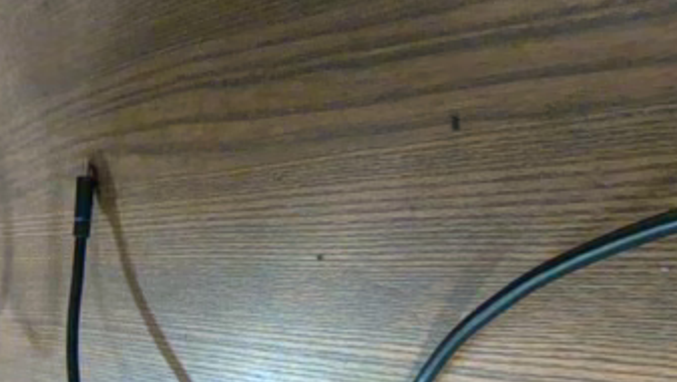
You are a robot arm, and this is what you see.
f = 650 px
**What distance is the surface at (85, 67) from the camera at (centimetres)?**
28.7 cm

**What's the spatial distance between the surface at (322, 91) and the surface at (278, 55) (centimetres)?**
2.2 cm

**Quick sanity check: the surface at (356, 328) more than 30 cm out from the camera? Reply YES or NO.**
NO

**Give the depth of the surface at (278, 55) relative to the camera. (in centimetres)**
21.5 cm

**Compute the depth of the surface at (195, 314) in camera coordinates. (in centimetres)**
25.2 cm

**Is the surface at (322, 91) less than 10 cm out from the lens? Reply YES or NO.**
NO

